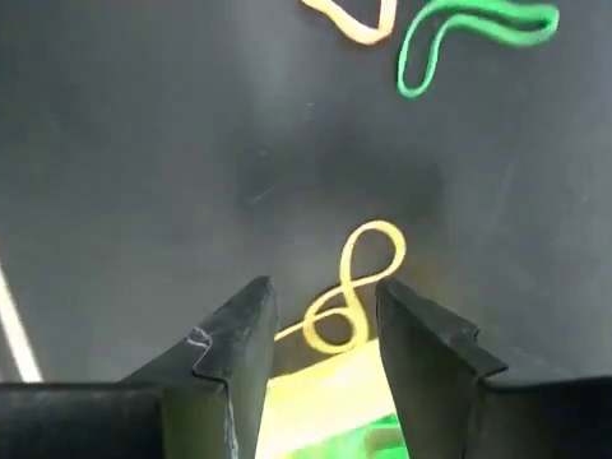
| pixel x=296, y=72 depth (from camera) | 18.3cm |
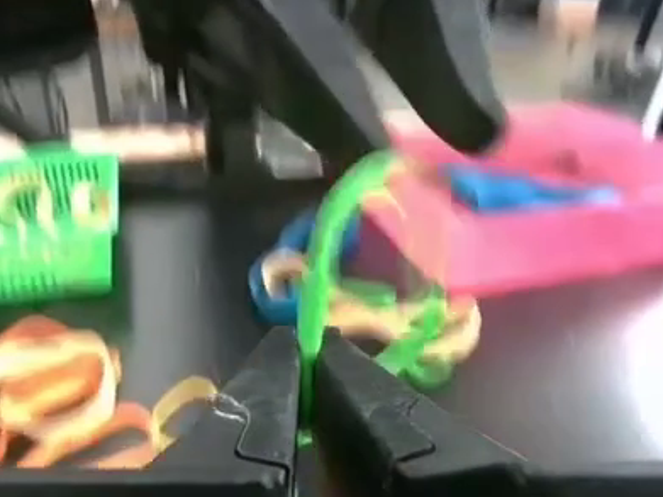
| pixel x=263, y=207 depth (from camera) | 51.4cm |
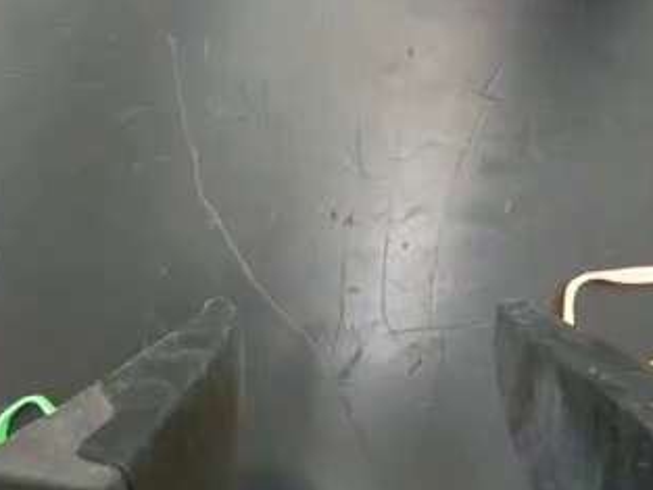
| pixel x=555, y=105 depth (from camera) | 23.3cm |
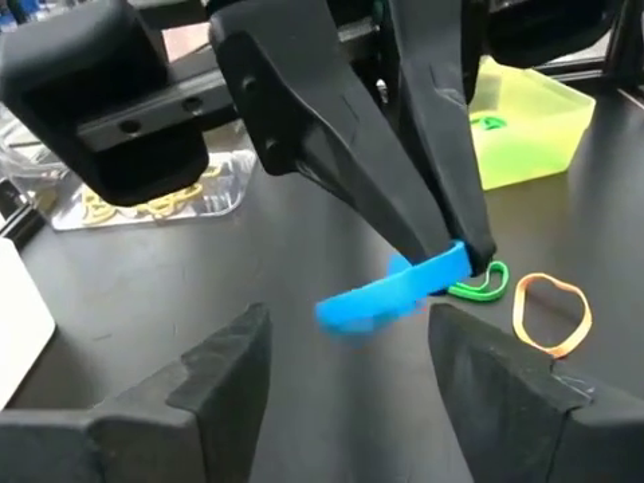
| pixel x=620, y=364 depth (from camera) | 26.2cm |
